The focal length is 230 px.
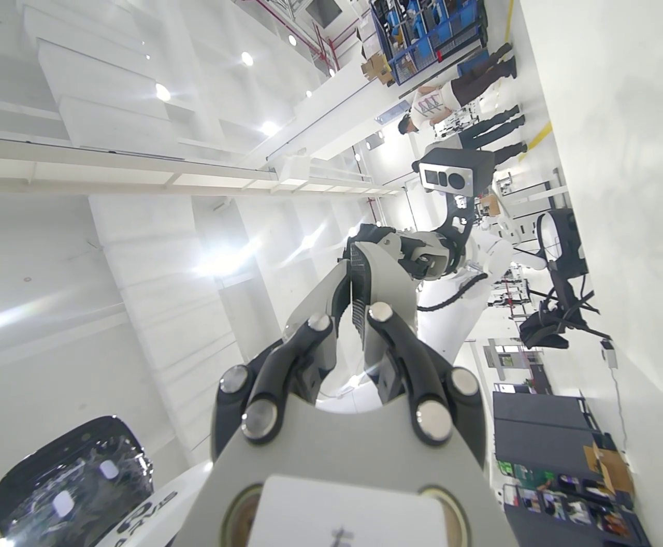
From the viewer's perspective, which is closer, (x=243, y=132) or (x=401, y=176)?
(x=243, y=132)

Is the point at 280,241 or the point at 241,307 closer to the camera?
the point at 241,307

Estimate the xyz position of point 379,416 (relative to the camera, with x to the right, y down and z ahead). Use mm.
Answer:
(7, 43, 61)

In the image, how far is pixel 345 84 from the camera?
510.0 cm

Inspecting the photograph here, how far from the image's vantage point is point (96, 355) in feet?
10.641

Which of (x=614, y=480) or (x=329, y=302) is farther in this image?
(x=614, y=480)

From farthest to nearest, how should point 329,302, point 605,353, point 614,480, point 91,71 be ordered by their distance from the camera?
point 91,71
point 614,480
point 605,353
point 329,302

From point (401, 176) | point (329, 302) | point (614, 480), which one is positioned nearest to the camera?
point (329, 302)

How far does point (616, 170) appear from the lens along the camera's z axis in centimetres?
23.4

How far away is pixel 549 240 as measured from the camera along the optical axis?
236.5cm

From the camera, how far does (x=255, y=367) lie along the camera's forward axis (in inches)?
3.01

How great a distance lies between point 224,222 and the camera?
15.223 feet

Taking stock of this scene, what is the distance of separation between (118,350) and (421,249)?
16.184 feet

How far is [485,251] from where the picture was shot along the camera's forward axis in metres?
0.312

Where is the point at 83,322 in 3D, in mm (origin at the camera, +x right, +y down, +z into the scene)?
(-3825, 952, 3290)

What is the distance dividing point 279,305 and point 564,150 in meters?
5.260

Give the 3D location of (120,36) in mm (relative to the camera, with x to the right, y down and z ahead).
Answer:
(-3406, -3232, 3366)

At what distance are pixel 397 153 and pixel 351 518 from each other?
303.30 inches

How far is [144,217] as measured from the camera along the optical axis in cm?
375.7

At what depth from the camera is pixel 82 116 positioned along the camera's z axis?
306.8cm

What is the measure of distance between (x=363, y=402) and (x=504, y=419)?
16.626 ft

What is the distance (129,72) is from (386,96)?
4.336 m

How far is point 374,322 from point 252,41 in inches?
276.94
